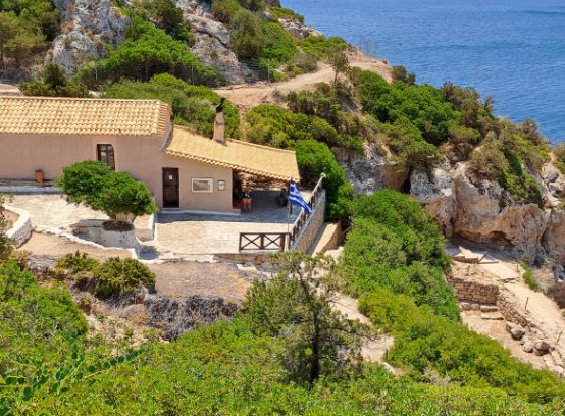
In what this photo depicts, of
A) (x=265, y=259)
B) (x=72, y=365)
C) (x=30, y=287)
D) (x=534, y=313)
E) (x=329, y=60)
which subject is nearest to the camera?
(x=72, y=365)

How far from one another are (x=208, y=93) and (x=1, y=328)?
25044 mm

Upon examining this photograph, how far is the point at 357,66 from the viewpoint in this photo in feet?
153

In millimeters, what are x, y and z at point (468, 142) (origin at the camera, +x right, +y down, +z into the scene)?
(10921, -3865, 38044)

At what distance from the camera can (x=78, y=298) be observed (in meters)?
19.3

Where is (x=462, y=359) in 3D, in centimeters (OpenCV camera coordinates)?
(482, 406, 1737)

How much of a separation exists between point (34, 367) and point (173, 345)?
4154 mm

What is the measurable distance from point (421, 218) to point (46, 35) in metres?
25.9

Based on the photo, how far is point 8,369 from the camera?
33.8 feet

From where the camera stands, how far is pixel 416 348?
17.8 metres

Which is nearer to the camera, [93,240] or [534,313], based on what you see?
[93,240]

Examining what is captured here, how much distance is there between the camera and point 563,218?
123 ft

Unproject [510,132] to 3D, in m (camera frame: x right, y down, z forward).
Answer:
(13.99, -4.67, 39.56)

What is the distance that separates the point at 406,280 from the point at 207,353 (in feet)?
42.6

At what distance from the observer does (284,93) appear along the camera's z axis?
3867 centimetres

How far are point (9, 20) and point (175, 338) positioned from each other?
30.6 metres

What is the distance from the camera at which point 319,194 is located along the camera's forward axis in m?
28.4

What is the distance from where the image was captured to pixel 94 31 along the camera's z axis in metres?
41.1

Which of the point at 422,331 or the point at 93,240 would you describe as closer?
the point at 422,331

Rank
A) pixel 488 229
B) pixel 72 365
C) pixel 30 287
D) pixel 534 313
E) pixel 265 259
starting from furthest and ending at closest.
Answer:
1. pixel 488 229
2. pixel 534 313
3. pixel 265 259
4. pixel 30 287
5. pixel 72 365

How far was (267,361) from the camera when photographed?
13698mm

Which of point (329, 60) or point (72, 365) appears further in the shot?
point (329, 60)

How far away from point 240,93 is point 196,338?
1006 inches
